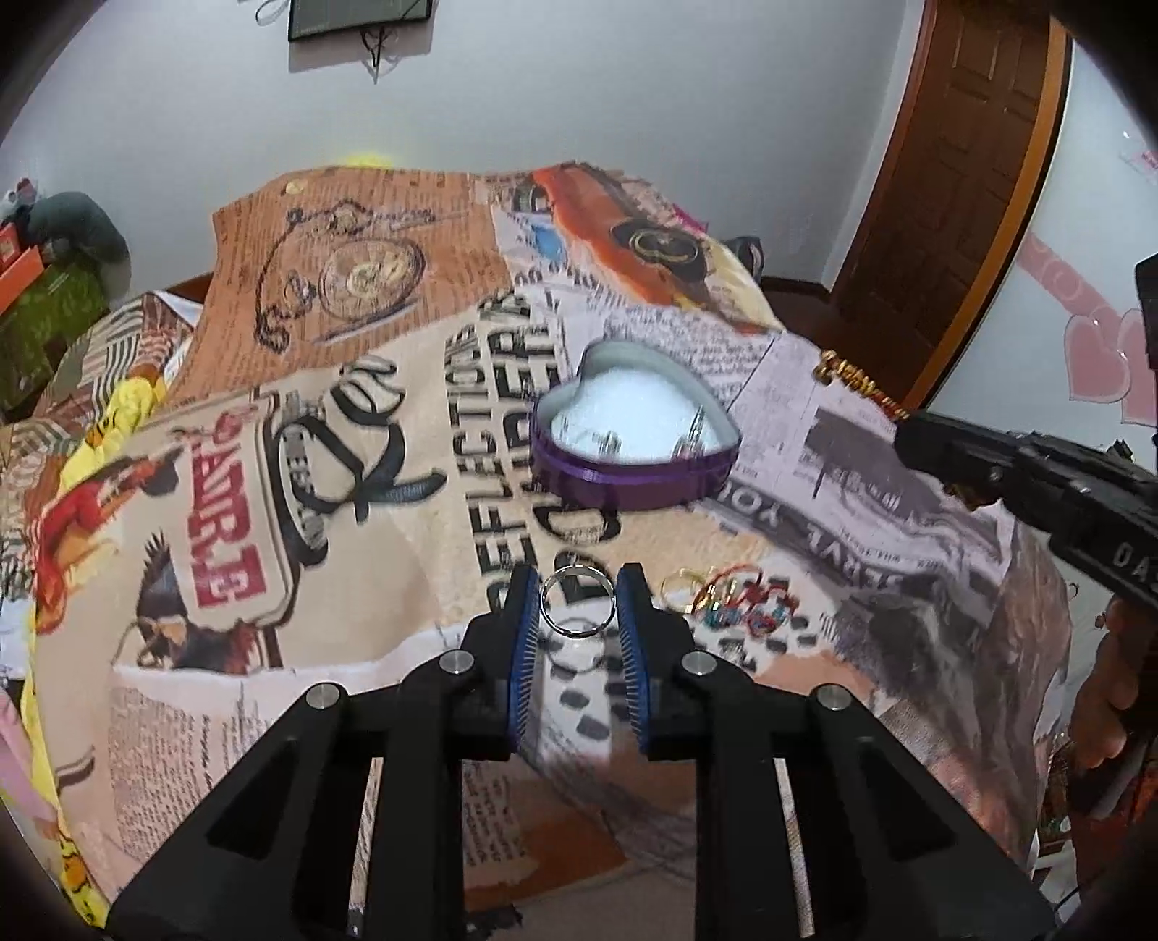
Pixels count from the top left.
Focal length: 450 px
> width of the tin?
Looks like 10.0 centimetres.
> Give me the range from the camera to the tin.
Approximately 19.6 centimetres.
